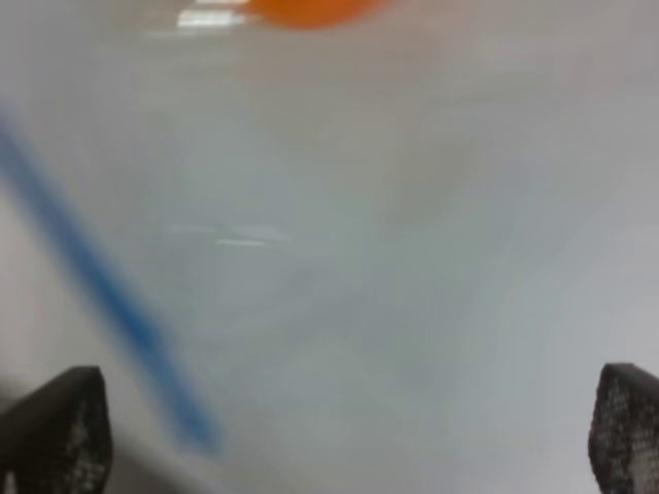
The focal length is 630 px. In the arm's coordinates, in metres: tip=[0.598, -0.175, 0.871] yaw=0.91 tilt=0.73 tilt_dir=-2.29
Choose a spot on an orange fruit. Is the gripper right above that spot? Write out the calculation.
Orange fruit: at (303, 20)
Spot straight below the gripper: (588, 236)
Offset right in the image ≈ -0.126 m
Offset up in the image ≈ 0.067 m
Image right, in the arm's axes = (cos(yaw), sin(yaw)) = (cos(0.91), sin(0.91)) = (0.614, 0.790)
Image up, in the arm's axes = (-sin(yaw), cos(yaw)) = (-0.790, 0.614)
Move = offset right × image right + offset up × image up = -0.126 × (0.614, 0.790) + 0.067 × (-0.790, 0.614) = (-0.130, -0.058) m
New position = tip + move = (0.598, -0.175) + (-0.130, -0.058) = (0.468, -0.233) m
Distance to move = √((-0.130)² + (-0.058)²) = 0.142 m
Lined up (within 0.02 m)? 0.142 ≥ 0.02, so no
